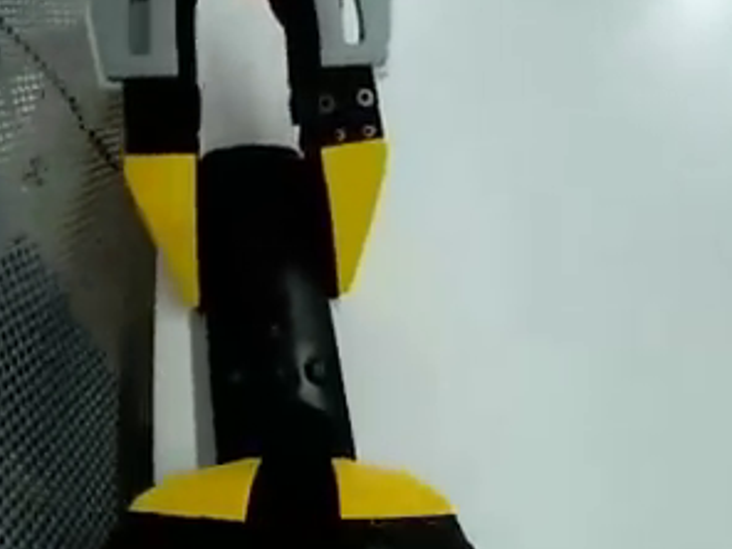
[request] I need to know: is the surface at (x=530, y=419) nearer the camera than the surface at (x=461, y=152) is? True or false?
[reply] true
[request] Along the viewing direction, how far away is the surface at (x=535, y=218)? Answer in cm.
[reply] 20.3 cm
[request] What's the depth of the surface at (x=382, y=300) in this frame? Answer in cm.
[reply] 17.4 cm
